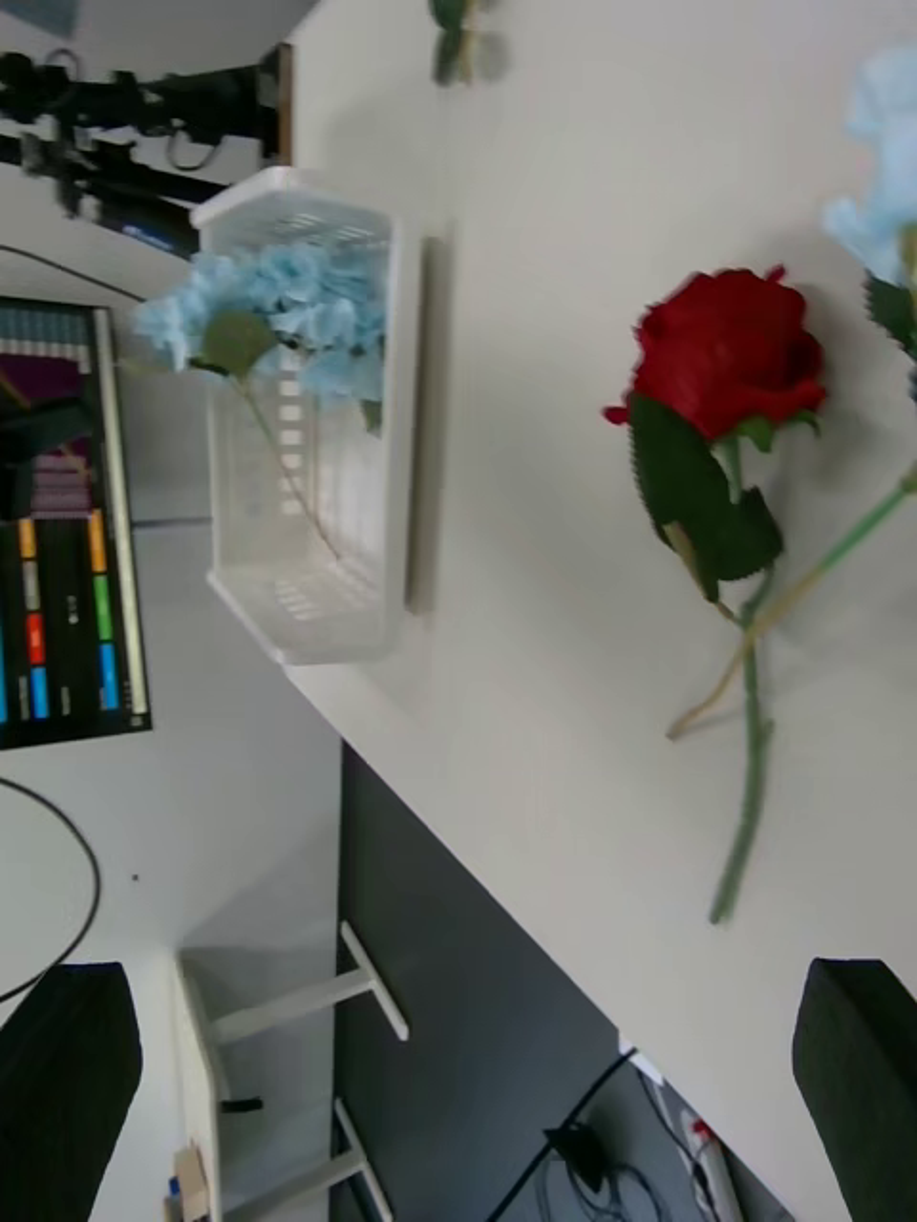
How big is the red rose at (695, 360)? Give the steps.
Actual size ~ 6.9 cm
Endpoints: (634, 376), (808, 332)
Size in pixels = sqrt((808 - 634)**2 + (376 - 332)**2) = 179 px
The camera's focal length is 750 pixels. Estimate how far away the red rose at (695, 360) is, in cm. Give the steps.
Depth = focal length * actual size / size in pixels = 750 * 6.9 / 179 = 28.9 cm
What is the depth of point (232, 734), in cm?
268.3
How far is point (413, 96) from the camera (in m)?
0.563
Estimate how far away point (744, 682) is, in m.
0.356
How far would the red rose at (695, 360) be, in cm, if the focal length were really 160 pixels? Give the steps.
Depth = focal length * actual size / size in pixels = 160 * 6.9 / 179 = 6.2 cm
